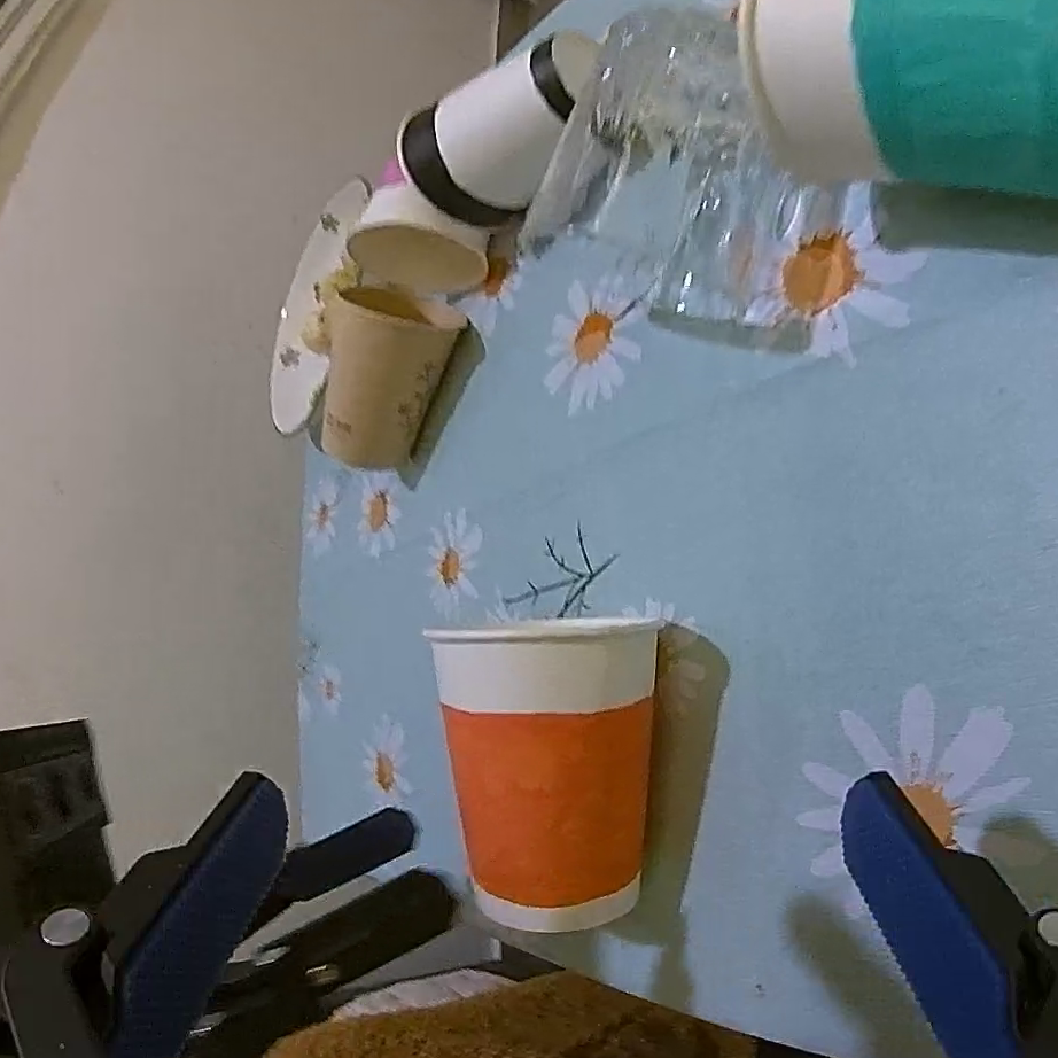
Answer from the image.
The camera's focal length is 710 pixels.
Tell me if the orange-banded cup located at x=550, y=707 is wider than 8 cm. True or false?
false
How far is the brown cup located at x=390, y=339 to the teal-banded cup located at x=887, y=64?
Somewhere around 26.0 cm.
